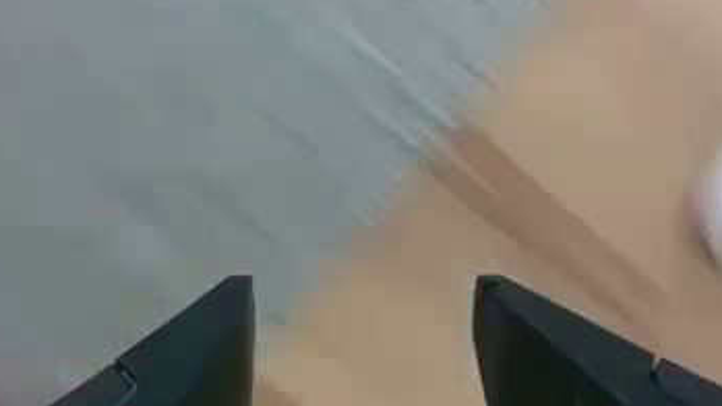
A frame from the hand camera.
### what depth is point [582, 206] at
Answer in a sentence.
I'd estimate 217 mm.

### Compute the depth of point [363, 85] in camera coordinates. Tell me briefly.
Maybe 204 mm.

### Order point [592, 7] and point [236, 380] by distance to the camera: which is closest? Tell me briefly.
Going with point [236, 380].

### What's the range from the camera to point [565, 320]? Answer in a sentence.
I'd say 89 mm.

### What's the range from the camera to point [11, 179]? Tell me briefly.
189 mm or so.

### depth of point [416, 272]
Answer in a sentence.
I'd estimate 208 mm.

